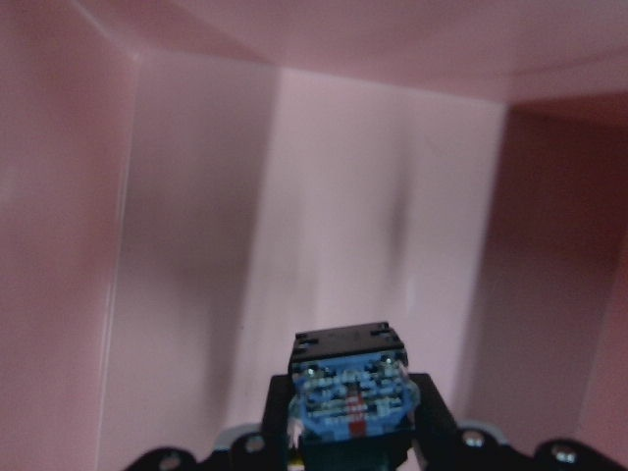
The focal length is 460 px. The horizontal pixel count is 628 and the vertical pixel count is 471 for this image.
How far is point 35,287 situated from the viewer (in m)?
0.150

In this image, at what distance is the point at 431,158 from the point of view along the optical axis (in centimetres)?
19.5

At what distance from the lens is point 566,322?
202 mm

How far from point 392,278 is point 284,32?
0.108 metres

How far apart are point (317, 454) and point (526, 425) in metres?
0.124

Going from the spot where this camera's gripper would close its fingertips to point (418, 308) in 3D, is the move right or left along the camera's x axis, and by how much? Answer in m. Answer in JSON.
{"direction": "right", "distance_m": 0.033}

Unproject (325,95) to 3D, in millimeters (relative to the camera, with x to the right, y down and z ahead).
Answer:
(4, -59, 191)

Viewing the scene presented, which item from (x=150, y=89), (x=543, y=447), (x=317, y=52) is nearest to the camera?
(x=543, y=447)

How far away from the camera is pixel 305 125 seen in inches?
7.58

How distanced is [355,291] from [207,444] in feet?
0.317

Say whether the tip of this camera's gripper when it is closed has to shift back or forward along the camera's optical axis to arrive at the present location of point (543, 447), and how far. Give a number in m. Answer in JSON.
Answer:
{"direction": "back", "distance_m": 0.054}

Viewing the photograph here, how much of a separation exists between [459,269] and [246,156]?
0.104 m

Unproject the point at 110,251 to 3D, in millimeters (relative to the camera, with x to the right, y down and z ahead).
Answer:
(-87, 6, 194)

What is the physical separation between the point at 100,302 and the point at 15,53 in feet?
0.346

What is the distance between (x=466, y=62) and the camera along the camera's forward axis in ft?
0.513

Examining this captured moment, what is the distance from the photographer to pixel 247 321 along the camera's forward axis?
20.1 centimetres

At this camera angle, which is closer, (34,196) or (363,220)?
(34,196)

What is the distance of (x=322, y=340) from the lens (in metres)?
0.144

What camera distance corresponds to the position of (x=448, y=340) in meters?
0.203

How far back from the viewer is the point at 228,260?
0.648 ft

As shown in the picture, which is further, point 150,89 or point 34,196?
point 150,89

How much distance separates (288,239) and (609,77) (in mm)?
130

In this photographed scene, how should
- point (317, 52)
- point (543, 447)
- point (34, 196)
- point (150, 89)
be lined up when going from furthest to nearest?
1. point (150, 89)
2. point (317, 52)
3. point (34, 196)
4. point (543, 447)

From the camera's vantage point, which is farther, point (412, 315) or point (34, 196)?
point (412, 315)

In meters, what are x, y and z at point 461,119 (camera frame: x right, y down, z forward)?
(0.062, -0.050, 0.193)

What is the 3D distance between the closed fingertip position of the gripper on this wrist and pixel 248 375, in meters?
0.060

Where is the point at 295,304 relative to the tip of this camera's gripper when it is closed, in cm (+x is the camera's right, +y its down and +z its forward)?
(-2.1, -2.8, 4.0)
